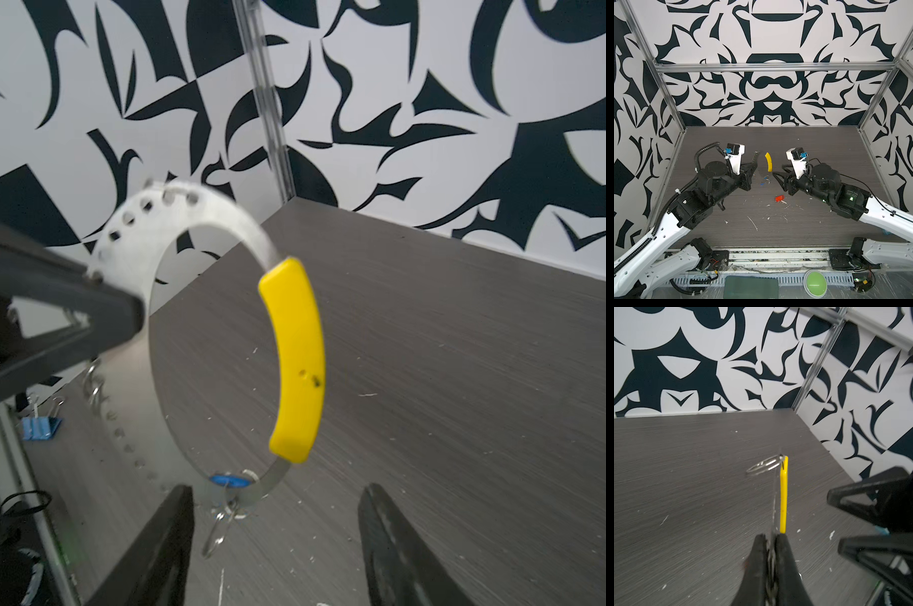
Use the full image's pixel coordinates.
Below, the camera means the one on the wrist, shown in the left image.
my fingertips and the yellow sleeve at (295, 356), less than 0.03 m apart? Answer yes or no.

no

